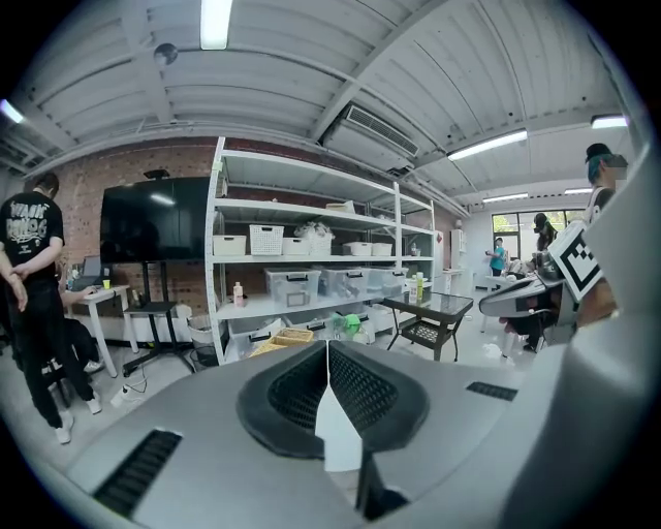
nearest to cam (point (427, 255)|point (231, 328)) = point (231, 328)
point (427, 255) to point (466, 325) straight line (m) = 1.34
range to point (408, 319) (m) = 2.06
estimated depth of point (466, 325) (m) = 1.92
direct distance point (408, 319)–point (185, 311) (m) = 2.85
